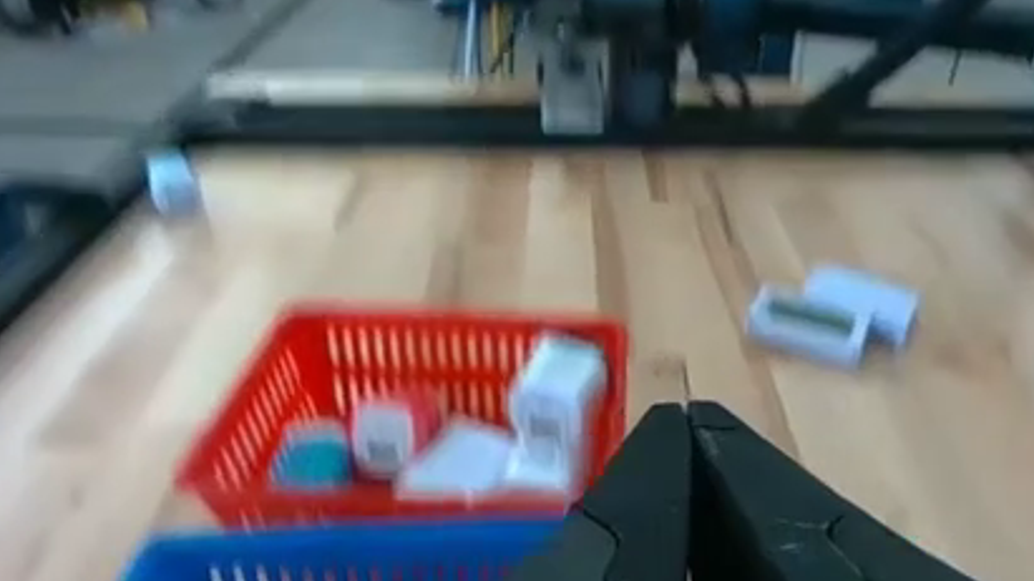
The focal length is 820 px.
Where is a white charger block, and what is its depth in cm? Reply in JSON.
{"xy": [846, 287], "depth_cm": 46.9}
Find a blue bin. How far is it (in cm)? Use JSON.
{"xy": [378, 569], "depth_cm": 25.8}
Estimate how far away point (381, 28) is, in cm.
361.2
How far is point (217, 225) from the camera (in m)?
0.538
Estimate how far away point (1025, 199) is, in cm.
60.6
